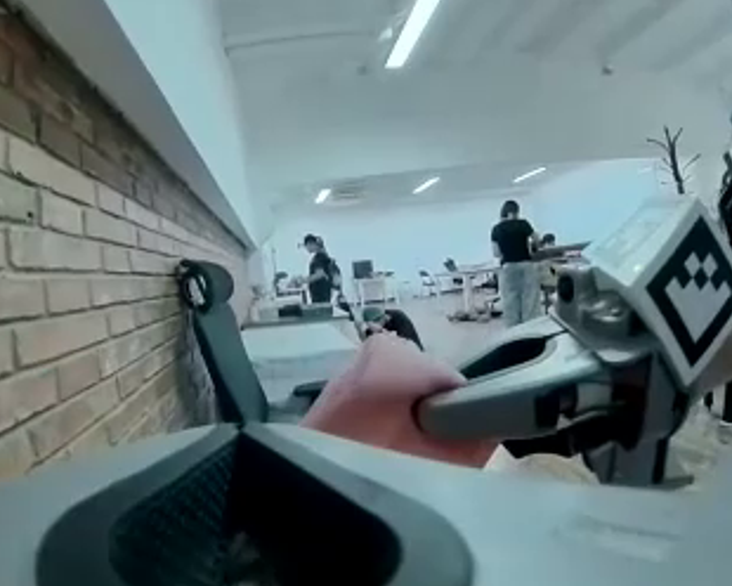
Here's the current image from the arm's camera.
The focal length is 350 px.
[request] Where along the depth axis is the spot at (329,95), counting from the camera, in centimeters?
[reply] about 392.0 centimeters
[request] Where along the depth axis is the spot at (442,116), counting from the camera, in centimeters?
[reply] about 435.3 centimeters
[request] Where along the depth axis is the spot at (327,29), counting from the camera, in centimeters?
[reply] about 273.9 centimeters
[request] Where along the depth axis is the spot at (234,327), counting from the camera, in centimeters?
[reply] about 127.0 centimeters
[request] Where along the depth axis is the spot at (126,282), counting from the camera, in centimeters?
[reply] about 60.3 centimeters
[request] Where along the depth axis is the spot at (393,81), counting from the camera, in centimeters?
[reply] about 403.2 centimeters
